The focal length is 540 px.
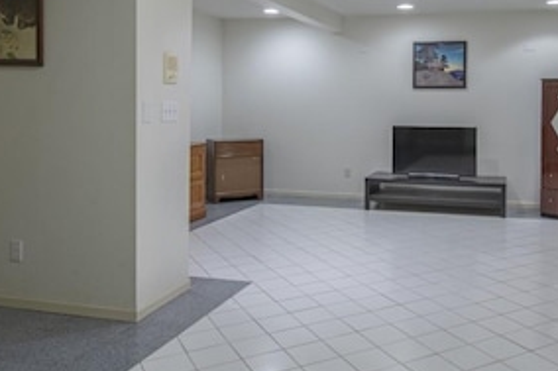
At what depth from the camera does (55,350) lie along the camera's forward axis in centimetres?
334

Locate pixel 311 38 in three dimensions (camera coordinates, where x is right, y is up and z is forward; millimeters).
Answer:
(475, 2087, 7449)

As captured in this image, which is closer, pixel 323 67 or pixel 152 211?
pixel 152 211

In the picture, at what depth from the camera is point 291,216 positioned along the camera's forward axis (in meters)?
6.53

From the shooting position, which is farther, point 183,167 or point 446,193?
point 446,193

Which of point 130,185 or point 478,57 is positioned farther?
point 478,57

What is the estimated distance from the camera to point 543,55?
20.4 ft

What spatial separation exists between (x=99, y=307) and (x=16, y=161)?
1076 mm

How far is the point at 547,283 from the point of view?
12.7ft

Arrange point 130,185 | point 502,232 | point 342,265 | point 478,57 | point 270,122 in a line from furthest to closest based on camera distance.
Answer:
point 270,122 > point 478,57 > point 502,232 > point 342,265 > point 130,185

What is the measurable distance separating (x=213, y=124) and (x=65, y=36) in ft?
14.8

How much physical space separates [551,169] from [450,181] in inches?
47.7

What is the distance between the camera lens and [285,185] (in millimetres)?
7929

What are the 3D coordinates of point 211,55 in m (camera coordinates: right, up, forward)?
(-0.92, 1.87, 7.81)

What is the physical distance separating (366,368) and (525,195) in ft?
15.4

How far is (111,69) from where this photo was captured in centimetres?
347

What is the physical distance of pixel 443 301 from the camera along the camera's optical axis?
3.67 m

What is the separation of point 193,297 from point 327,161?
3.97 m

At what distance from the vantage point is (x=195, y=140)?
7688mm

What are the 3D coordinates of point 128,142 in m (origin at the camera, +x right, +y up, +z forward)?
(-0.87, 0.28, 3.48)

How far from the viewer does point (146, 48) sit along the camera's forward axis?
3445 mm

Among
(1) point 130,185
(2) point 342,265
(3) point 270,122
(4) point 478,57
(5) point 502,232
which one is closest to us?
(1) point 130,185

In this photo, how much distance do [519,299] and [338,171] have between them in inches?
164
